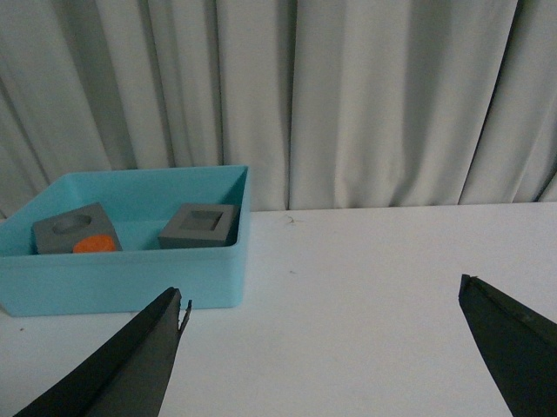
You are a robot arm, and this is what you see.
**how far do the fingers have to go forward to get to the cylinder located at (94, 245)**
28.4 cm

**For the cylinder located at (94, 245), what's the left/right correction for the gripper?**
left 24.5 cm

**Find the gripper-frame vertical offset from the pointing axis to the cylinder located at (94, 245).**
down 18.7 cm

